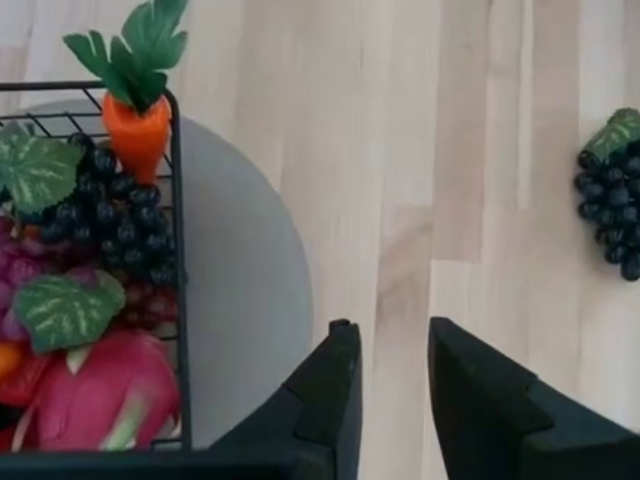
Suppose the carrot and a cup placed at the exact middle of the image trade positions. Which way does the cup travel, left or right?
Left.
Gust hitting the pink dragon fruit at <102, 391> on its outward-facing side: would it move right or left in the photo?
Right.
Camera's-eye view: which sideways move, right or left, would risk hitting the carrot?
Left.
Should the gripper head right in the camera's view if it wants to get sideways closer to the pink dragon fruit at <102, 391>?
No.
